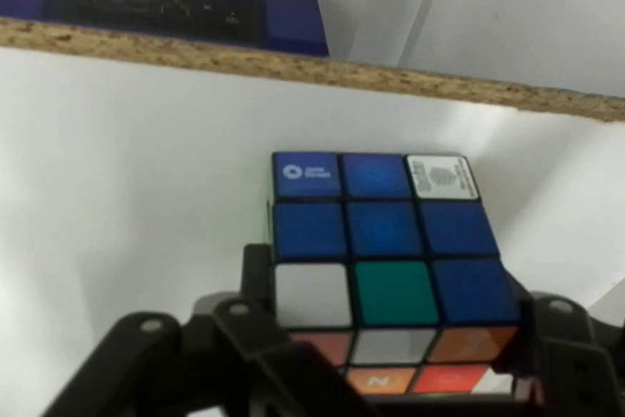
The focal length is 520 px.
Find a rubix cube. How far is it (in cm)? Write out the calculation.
Pixel: (396, 298)
Edges: (273, 273), (506, 273)
Apparent size = 506 − 273 = 233 px
Physical size ≈ 6.0 cm
Distance from the camera = focal length × physical size ÷ apparent size = 520 × 6.0 ÷ 233 = 13.4 cm
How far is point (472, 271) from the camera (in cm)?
13.4
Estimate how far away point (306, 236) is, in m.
0.137
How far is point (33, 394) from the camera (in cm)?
24.2
